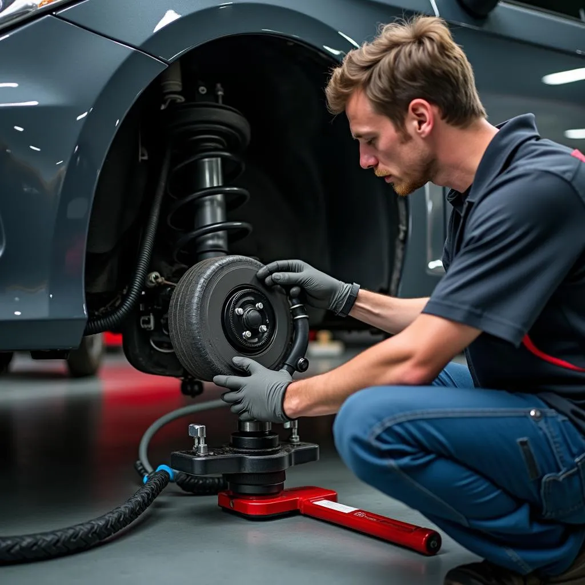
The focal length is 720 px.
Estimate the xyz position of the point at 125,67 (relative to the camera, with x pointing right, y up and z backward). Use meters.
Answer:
(-0.33, 0.45, -1.44)

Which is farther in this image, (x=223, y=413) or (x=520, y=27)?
(x=223, y=413)

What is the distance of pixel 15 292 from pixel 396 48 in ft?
2.80

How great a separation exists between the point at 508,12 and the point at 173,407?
2170 mm

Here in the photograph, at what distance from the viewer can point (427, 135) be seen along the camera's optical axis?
129 cm

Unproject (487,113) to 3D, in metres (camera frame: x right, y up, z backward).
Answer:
(0.54, 0.50, -2.00)

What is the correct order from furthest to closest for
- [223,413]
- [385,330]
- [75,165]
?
[223,413] → [385,330] → [75,165]

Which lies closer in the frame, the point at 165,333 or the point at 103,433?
the point at 165,333

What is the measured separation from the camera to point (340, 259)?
2209 mm

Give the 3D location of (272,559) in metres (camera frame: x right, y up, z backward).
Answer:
(-0.04, -0.49, -1.33)

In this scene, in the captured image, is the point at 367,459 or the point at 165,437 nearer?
the point at 367,459

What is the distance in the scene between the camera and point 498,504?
1.09 meters

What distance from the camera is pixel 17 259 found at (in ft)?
4.56

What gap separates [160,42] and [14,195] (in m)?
0.43

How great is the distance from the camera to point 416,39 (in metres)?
1.30

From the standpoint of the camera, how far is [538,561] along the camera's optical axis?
1.11 meters

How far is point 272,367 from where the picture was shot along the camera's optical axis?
162cm

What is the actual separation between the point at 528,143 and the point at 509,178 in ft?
0.36

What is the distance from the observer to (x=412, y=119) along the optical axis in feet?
4.21

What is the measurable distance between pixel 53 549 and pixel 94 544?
4.0 inches

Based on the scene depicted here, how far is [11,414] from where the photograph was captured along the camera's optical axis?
3.21 metres

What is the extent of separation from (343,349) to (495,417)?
20.1 feet

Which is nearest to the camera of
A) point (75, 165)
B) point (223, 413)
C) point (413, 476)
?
point (413, 476)
